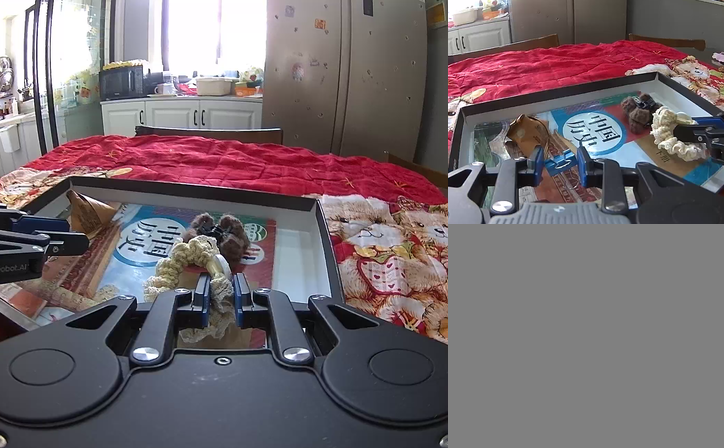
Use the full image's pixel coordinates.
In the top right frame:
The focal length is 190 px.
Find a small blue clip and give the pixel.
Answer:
(560, 162)

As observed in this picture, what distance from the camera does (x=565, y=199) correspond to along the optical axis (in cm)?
15.5

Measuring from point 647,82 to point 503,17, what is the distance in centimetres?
153.0

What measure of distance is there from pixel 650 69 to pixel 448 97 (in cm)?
43.1

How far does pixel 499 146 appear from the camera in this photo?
20.0 cm

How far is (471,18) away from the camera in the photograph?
1350mm

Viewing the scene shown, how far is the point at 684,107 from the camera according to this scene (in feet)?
0.920

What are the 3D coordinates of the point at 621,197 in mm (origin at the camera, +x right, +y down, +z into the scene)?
(14, 33, 69)

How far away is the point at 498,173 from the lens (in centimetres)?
8.3

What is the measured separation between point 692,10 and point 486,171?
1.289m

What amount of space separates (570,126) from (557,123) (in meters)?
0.018

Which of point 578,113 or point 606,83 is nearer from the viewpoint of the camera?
point 578,113

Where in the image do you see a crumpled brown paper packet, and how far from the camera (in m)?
[527,133], 0.177 m

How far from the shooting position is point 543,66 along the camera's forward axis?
41.2 cm

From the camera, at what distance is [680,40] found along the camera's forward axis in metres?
0.830

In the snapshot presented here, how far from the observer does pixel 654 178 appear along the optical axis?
9.0 centimetres

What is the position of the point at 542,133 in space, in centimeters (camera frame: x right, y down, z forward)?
(-4.2, 2.1, 18.7)

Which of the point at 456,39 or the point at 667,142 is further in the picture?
the point at 456,39

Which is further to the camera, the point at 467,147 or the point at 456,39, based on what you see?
the point at 456,39
